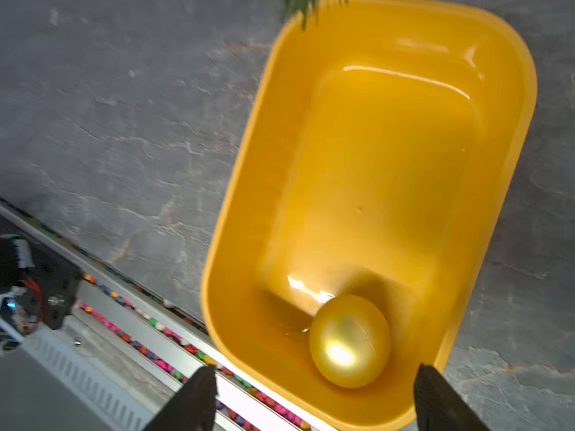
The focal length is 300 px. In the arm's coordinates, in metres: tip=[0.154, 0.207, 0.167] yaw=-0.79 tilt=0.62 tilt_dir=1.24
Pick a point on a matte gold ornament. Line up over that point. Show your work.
Matte gold ornament: at (349, 341)
Spot straight below the gripper: (368, 307)
Offset right in the image ≈ -0.011 m
Offset up in the image ≈ -0.020 m
Image right, in the arm's axes = (cos(yaw), sin(yaw)) = (cos(-0.79), sin(-0.79)) = (0.704, -0.710)
Image up, in the arm's axes = (-sin(yaw), cos(yaw)) = (0.710, 0.704)
Move = offset right * image right + offset up * image up = -0.011 * (0.704, -0.710) + (-0.020) * (0.710, 0.704) = (-0.022, -0.006) m
New position = tip + move = (0.154, 0.207) + (-0.022, -0.006) = (0.132, 0.201) m
Length of the move = sqrt((-0.022)^2 + (-0.006)^2) = 0.023 m
Lined up before the move (within 0.02 m)? 0.023 >= 0.02, so no
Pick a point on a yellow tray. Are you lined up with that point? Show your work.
Yellow tray: at (233, 212)
Spot straight below the gripper: (368, 307)
Offset right in the image ≈ -0.094 m
Offset up in the image ≈ 0.062 m
Image right, in the arm's axes = (cos(yaw), sin(yaw)) = (cos(-0.79), sin(-0.79)) = (0.704, -0.710)
Image up, in the arm's axes = (-sin(yaw), cos(yaw)) = (0.710, 0.704)
Move = offset right * image right + offset up * image up = -0.094 * (0.704, -0.710) + 0.062 * (0.710, 0.704) = (-0.022, 0.110) m
New position = tip + move = (0.154, 0.207) + (-0.022, 0.110) = (0.132, 0.317) m
Length of the move = sqrt((-0.022)^2 + 0.110^2) = 0.112 m
Lined up (within 0.02 m)? 0.112 >= 0.02, so no
